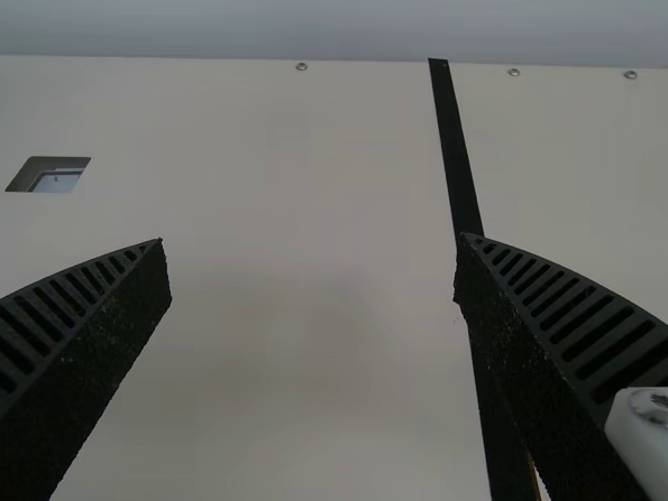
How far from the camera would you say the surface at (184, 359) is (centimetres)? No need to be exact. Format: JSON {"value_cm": 29}
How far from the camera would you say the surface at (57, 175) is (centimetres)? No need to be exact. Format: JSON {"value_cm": 42}
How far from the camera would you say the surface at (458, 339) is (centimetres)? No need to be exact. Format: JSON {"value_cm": 30}
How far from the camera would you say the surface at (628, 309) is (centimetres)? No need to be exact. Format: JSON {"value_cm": 8}
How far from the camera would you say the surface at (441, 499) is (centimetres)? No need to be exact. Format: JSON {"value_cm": 24}
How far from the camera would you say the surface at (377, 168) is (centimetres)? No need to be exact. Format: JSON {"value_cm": 42}
